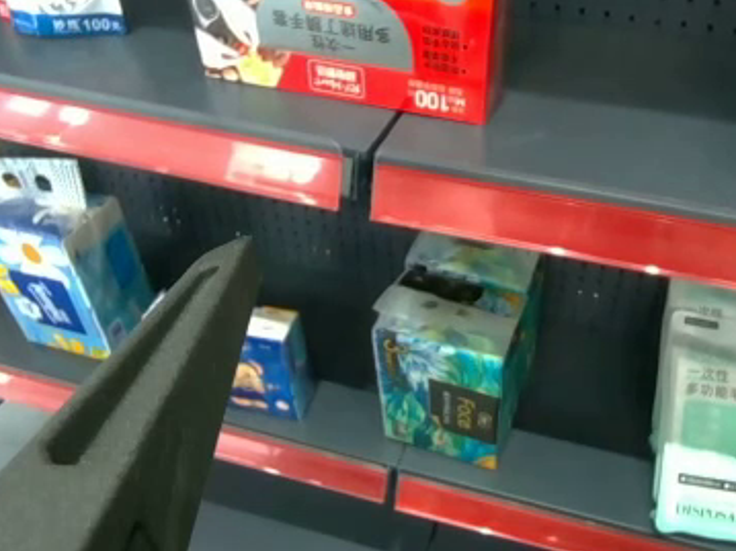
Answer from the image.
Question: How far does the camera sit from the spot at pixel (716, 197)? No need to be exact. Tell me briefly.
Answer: Close to 409 mm.

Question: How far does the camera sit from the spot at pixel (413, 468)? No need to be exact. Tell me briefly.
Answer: Close to 695 mm.

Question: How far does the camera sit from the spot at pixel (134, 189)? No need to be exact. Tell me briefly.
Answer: Close to 892 mm.

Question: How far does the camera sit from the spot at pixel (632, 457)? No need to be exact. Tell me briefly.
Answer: Close to 695 mm.

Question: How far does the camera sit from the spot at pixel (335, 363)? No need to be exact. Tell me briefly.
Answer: Close to 779 mm.

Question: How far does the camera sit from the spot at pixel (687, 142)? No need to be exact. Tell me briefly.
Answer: Close to 464 mm.

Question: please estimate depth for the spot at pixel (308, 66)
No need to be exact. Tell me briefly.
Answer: About 513 mm.

